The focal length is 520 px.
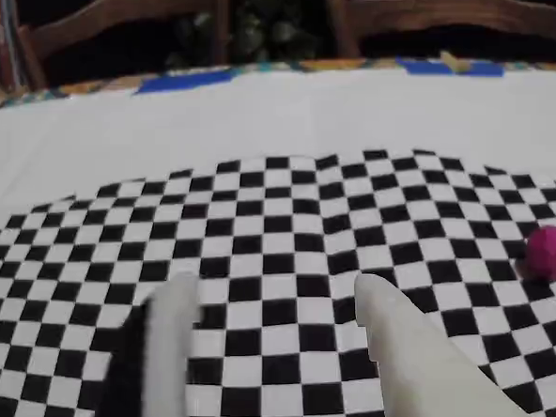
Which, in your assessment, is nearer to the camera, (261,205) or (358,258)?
(358,258)

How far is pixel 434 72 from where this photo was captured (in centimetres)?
56.3

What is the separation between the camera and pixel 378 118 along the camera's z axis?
0.473 metres

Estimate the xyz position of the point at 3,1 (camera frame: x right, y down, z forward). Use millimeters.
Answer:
(-699, -507, 985)

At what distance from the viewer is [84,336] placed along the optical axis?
0.277 metres

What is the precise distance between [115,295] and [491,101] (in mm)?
417

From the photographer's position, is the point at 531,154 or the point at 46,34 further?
the point at 46,34

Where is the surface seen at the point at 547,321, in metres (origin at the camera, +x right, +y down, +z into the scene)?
(0.155, 0.067, 0.257)

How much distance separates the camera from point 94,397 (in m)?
0.240

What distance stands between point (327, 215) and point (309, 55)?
0.738 meters

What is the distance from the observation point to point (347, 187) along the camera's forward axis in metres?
0.385

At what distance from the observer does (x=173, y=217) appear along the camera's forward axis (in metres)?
0.368

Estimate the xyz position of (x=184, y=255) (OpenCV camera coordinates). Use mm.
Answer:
(-62, 31, 333)

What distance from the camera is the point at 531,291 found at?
0.921ft

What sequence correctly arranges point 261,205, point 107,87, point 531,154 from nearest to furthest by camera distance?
point 261,205
point 531,154
point 107,87

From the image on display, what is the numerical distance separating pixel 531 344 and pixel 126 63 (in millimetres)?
920

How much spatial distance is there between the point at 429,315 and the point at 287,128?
24.9 cm

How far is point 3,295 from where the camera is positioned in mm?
306

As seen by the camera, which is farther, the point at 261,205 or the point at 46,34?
the point at 46,34

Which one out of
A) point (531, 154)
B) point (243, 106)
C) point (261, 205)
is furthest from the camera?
point (243, 106)

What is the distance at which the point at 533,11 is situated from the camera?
0.609 metres

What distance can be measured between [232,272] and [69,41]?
0.603 metres

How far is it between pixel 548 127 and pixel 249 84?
1.071 feet
